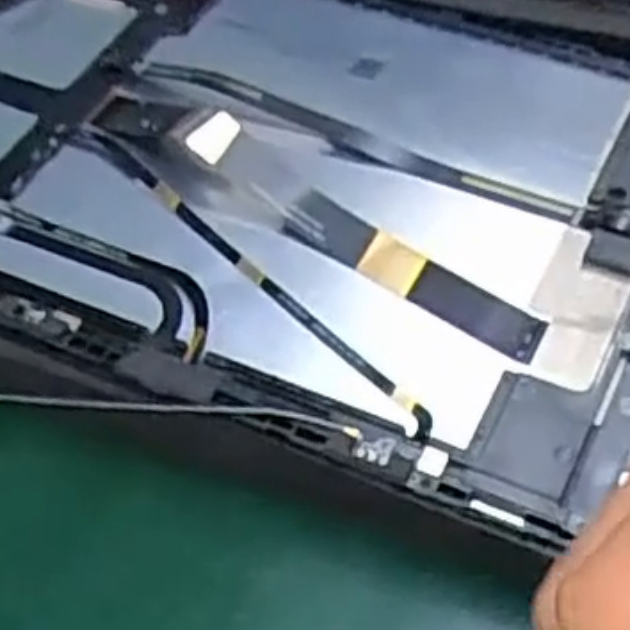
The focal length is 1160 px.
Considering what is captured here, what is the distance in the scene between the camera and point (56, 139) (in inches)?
12.64

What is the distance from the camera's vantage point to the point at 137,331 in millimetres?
278

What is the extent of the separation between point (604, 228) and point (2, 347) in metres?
0.150

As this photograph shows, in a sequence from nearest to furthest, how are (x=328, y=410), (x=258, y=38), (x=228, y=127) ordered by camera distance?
(x=328, y=410), (x=228, y=127), (x=258, y=38)

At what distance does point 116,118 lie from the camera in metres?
0.325

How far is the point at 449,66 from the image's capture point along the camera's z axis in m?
0.330

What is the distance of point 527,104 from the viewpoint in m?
0.322

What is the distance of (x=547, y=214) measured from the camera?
29.4 cm

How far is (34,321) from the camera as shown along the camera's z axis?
0.926 ft

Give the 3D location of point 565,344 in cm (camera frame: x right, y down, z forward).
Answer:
(5.8, 0.7, 26.8)

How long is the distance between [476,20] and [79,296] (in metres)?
0.146

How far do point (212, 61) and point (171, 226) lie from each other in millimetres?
60

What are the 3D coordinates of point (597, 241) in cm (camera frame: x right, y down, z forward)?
(7.0, -1.8, 28.3)

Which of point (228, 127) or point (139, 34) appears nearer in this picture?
point (228, 127)

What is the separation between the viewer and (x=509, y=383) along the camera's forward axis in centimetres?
25.8

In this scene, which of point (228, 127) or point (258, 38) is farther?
point (258, 38)

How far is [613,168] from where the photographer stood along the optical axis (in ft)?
0.972

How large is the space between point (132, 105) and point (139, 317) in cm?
7.6

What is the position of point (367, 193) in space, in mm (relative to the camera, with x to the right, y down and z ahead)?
(14, -32, 305)

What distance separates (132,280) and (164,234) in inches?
0.62

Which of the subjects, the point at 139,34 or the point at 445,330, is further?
the point at 139,34

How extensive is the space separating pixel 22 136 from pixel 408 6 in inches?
4.73

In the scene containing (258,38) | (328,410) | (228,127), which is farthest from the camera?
(258,38)
